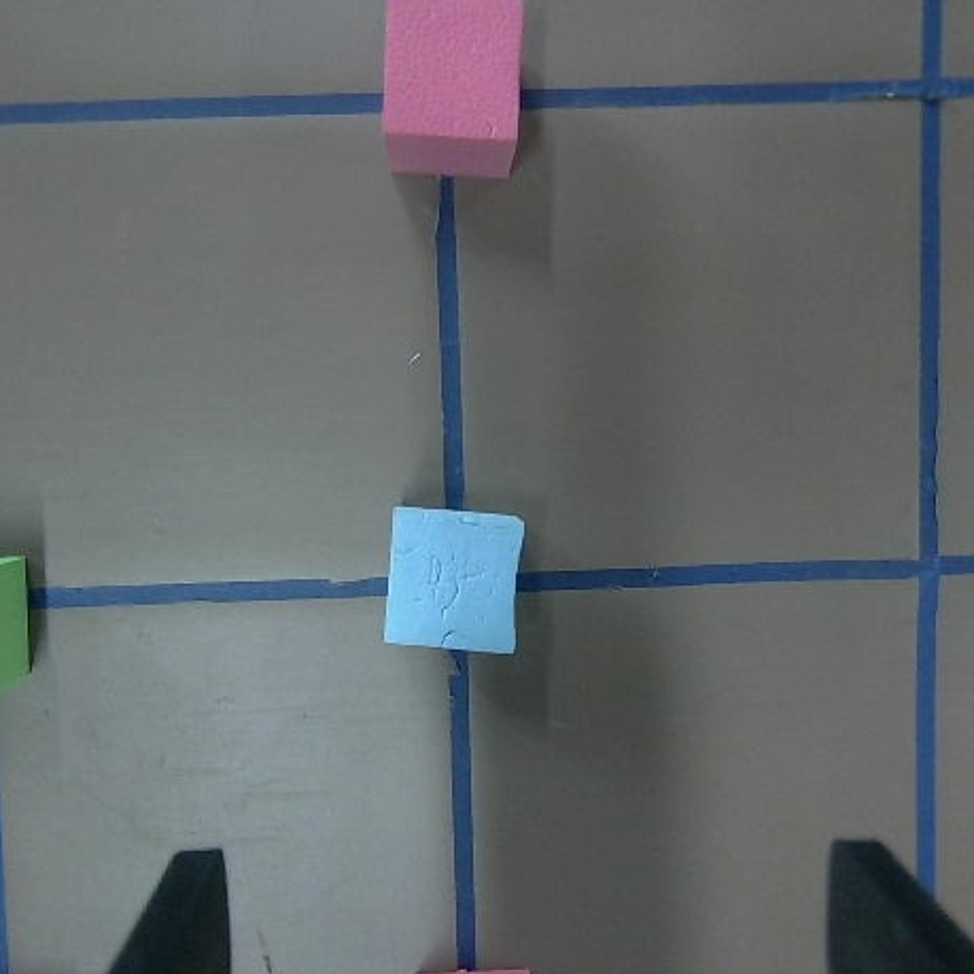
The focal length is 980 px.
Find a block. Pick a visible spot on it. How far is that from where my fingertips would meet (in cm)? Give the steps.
Where the fingertips would meet: pixel (520, 865), depth ≈ 16.0 cm
Block: pixel (450, 64), depth ≈ 44.4 cm
Ahead = object depth − fingertip depth = 44.4 − 16.0 = 28.4 cm
Right of the fingertips ≈ -1.1 cm
Down from the fingertips ≈ -25.9 cm
Total distance = √(ahead² + right² + down²) = √(28.4² + (-1.1)² + (-25.9)²) = 38.5 cm
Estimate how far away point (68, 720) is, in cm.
50.5
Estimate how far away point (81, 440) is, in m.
0.50
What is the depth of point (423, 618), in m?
0.46
